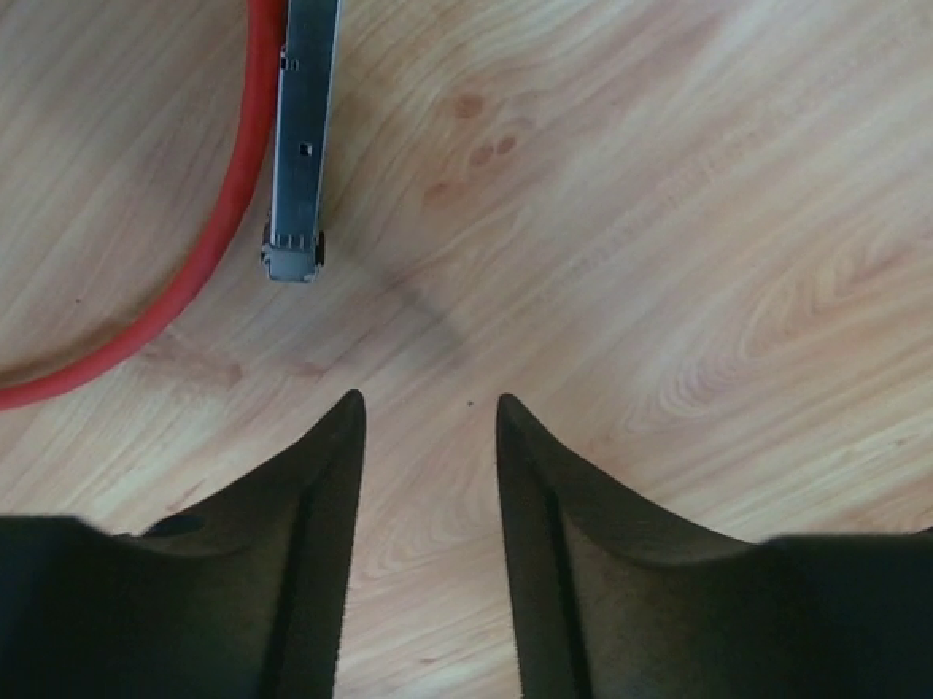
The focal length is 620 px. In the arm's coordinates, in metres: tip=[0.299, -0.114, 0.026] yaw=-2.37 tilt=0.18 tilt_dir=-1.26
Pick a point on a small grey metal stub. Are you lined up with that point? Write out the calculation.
Small grey metal stub: at (301, 126)
Going straight down, the gripper lands at: (426, 362)
Error right in the picture ≈ -0.021 m
Error up in the picture ≈ 0.070 m
Picture right, in the arm's axes = (cos(yaw), sin(yaw)) = (cos(-2.37), sin(-2.37)) = (-0.717, -0.697)
Picture up, in the arm's axes = (-sin(yaw), cos(yaw)) = (0.697, -0.717)
Move = error right * picture right + error up * picture up = -0.021 * (-0.717, -0.697) + 0.070 * (0.697, -0.717) = (0.064, -0.036) m
Target = tip + move = (0.299, -0.114) + (0.064, -0.036) = (0.363, -0.150) m
Length of the move = sqrt(0.064^2 + (-0.036)^2) = 0.073 m
Lined up (within 0.02 m)? 0.073 >= 0.02, so no
